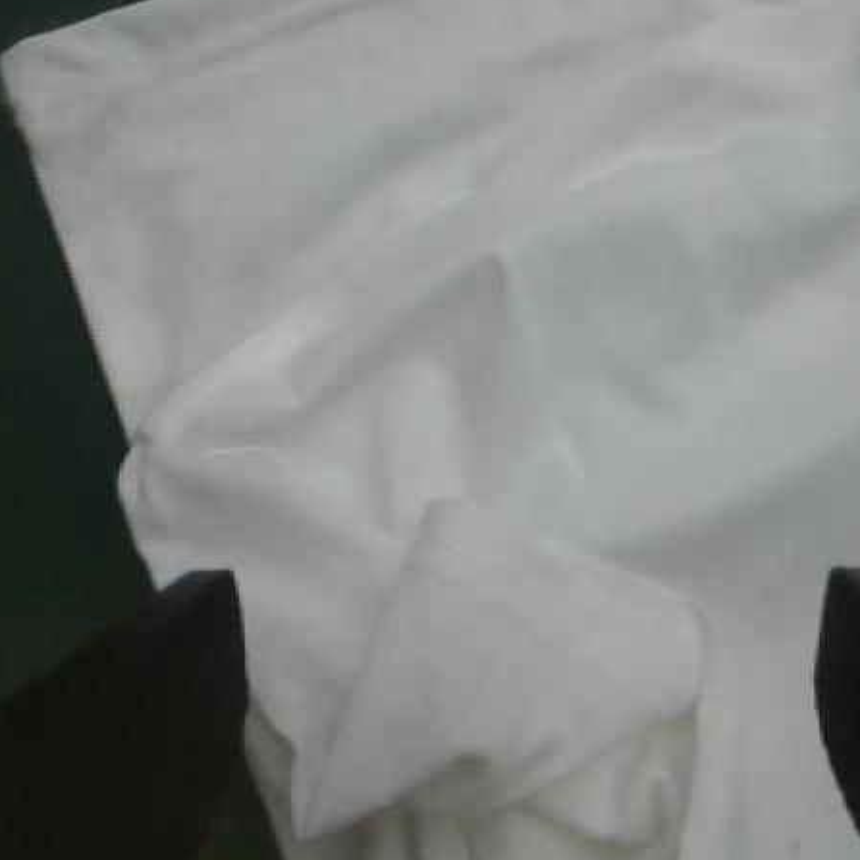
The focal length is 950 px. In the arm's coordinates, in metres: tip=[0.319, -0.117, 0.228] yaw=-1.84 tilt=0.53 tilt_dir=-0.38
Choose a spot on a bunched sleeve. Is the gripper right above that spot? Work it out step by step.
Bunched sleeve: at (502, 681)
Going straight down, the gripper lands at: (508, 588)
Error right in the image: about -0.002 m
Error up in the image: about -0.020 m
Image right, in the arm's axes = (cos(yaw), sin(yaw)) = (cos(-1.84), sin(-1.84)) = (-0.266, -0.964)
Image up, in the arm's axes = (-sin(yaw), cos(yaw)) = (0.964, -0.266)
Move = error right * image right + error up * image up = -0.002 * (-0.266, -0.964) + (-0.020) * (0.964, -0.266) = (-0.019, 0.007) m
Goal = tip + move = (0.319, -0.117) + (-0.019, 0.007) = (0.300, -0.110) m
Distance to move = sqrt((-0.019)^2 + 0.007^2) = 0.02025 m
Lined up (within 0.02 m)? 0.02025 >= 0.02, so no
